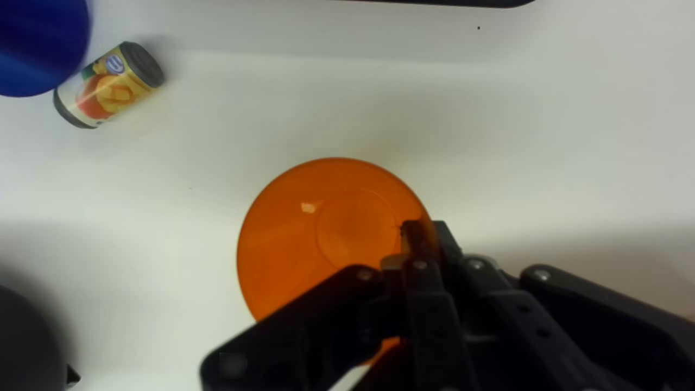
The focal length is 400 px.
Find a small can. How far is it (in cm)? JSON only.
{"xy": [121, 77], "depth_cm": 21.2}
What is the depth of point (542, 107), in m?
0.24
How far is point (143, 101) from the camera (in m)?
0.24
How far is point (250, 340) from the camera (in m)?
0.09
